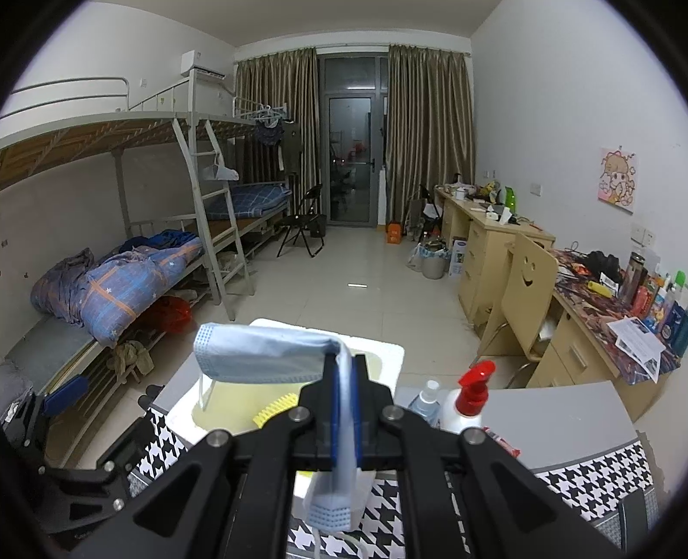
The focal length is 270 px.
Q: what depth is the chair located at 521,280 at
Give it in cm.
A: The depth is 95.3 centimetres.
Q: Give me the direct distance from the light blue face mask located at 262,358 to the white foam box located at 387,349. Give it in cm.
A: About 16.4 centimetres apart.
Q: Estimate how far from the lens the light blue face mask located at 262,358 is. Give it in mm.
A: Its depth is about 121 millimetres.
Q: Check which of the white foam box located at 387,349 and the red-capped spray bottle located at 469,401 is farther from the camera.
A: The white foam box lies farther out.
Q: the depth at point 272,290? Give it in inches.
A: Around 86.8 inches.
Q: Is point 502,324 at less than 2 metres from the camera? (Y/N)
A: Y
